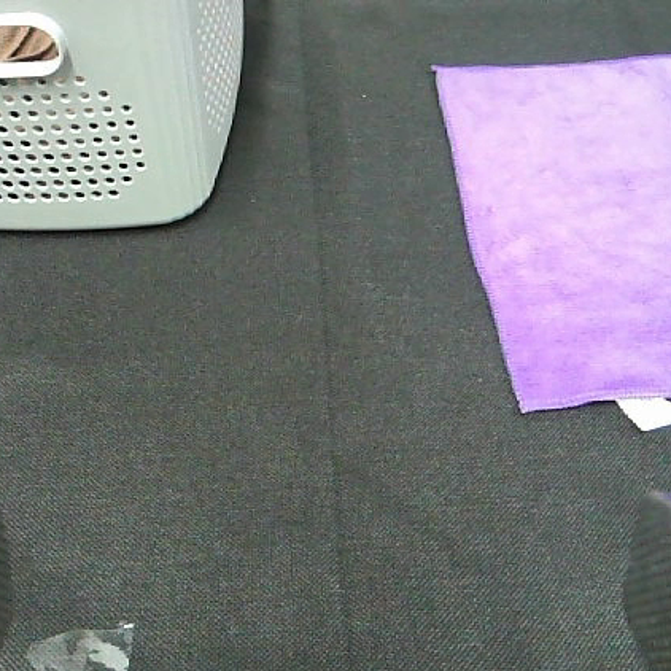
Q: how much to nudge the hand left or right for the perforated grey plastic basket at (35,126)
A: 0.158 m left
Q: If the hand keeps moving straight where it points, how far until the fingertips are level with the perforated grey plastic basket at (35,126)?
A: 0.370 m
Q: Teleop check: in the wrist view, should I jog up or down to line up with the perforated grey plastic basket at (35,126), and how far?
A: 0.030 m up
